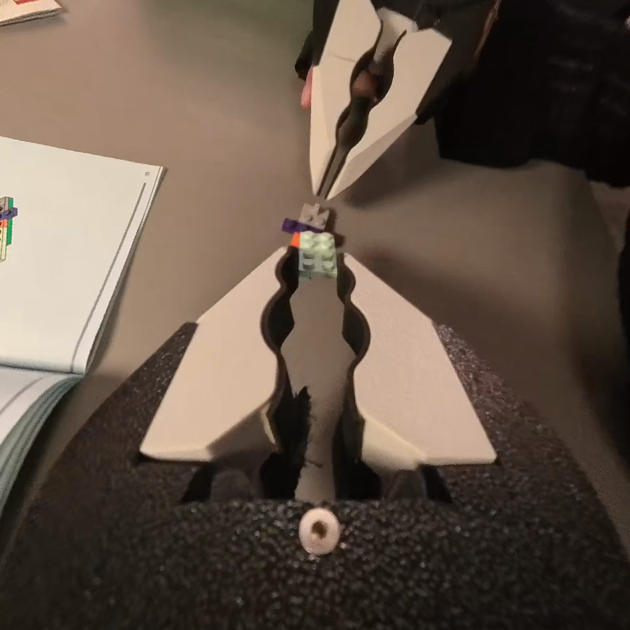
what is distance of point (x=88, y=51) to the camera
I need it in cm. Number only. 23.3
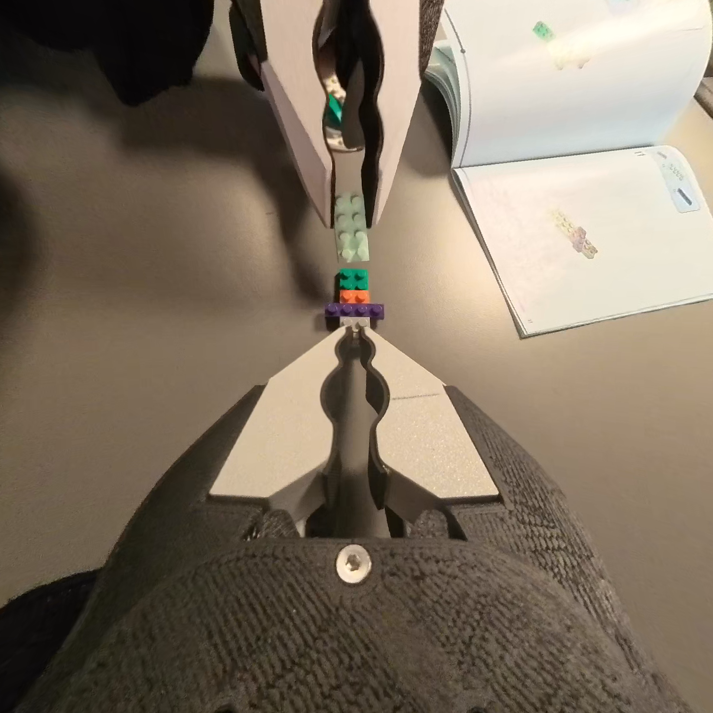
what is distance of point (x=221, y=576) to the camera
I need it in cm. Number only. 4.9
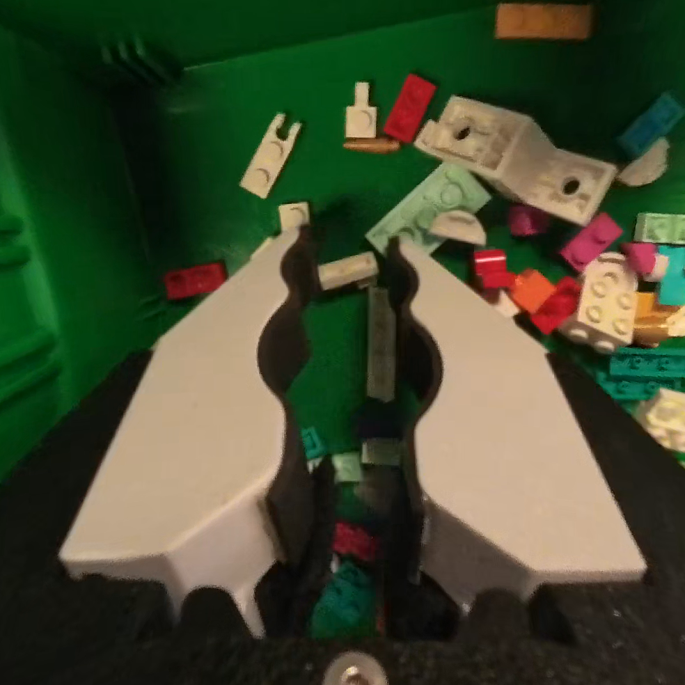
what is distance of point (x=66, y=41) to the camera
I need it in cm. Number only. 12.1
